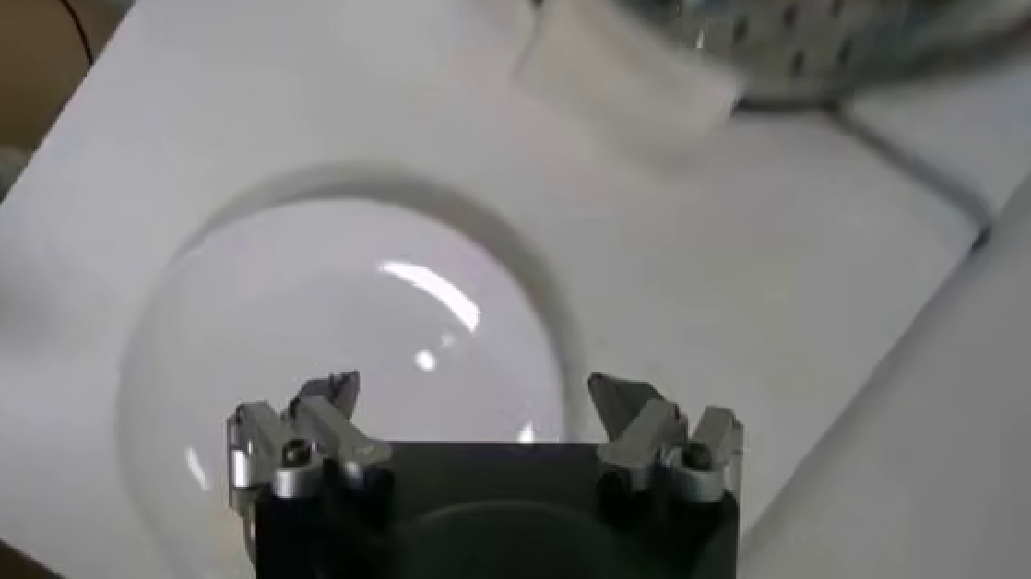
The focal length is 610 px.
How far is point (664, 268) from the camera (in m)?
0.447
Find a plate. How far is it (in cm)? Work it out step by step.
Location: (332, 284)
Opposite edges: (120, 452), (513, 279)
Span in pixels = √((513 - 120)² + (452 - 279)²) = 429 px
True span ≈ 29.4 cm
Depth = focal length × true span / span in pixels = 610 × 29.4 / 429 = 41.8 cm
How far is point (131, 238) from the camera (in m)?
0.424
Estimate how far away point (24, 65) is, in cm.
110.9
